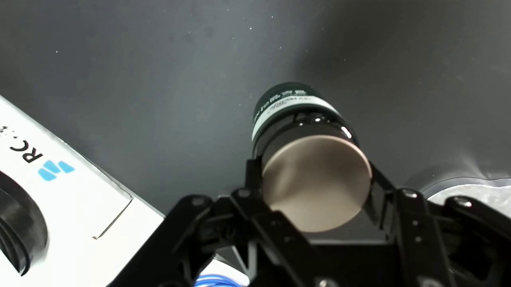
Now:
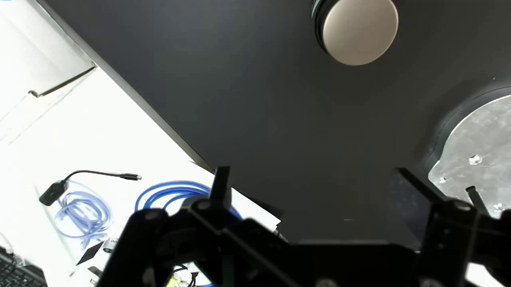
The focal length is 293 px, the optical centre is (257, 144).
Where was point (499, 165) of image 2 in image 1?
hidden
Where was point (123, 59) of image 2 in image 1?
[153, 193]
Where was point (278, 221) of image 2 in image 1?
out of view
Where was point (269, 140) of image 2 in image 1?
hidden
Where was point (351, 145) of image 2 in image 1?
[337, 233]
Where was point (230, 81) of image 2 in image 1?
hidden
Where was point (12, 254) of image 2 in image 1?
out of view
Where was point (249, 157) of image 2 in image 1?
hidden
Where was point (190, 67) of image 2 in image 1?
[201, 192]
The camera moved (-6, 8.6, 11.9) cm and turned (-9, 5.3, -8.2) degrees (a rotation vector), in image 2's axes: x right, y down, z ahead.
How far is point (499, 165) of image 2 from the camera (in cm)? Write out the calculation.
In image 1: hidden, so can't triangulate
Depth by eye: about 38.1 cm
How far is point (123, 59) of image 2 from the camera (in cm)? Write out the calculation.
In image 1: (153, 193)
Lens distortion: small
With the camera's turn undone = (153, 193) rotated by (9, -5.3, 8.2) degrees = (120, 130)
Parallax in y = 130 - 59 = 71 px
Pixels from centre = 130 - 144 = -14 px
Depth = (focal length * move down - pixels from centre * move ahead) / parallax = (293 * 8.6 - (-14) * 11.9) / 71 = (2519.8 - (-166.6)) / 71 = 2686.4 / 71 = 37.8 cm
